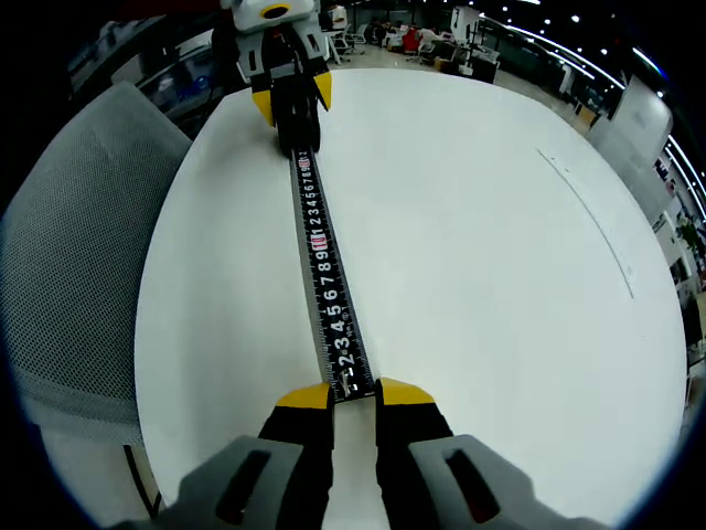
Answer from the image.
Prompt: How far away does the surface at (284, 354) sit from the point where this was shot?
Response: The picture puts the surface at (284, 354) at a depth of 13.5 centimeters.

Prompt: More than 13 centimeters between the camera and the surface at (429, 160)? Write 1 for yes and 0 for no.
Response: 1

Prompt: What's the length of the vector from the surface at (429, 160) to the surface at (388, 343)?
Response: The vector from the surface at (429, 160) to the surface at (388, 343) has a length of 19.9 centimeters.

